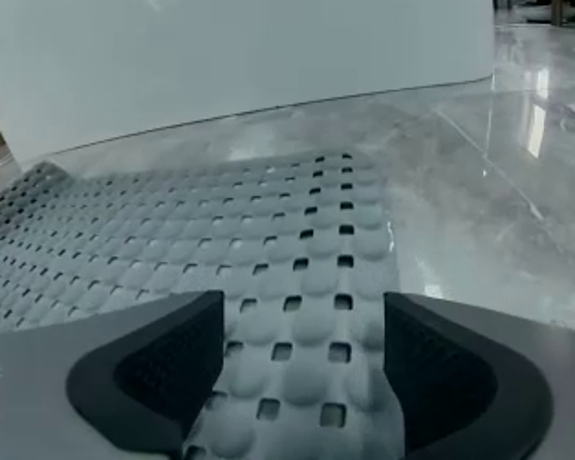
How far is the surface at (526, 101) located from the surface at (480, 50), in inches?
5.1in

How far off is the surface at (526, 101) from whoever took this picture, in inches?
10.6in

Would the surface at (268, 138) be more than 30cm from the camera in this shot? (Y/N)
Y

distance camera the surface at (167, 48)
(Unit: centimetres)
40.5cm

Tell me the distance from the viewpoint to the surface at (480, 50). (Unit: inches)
12.7in

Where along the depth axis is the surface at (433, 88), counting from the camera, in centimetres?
36.9cm

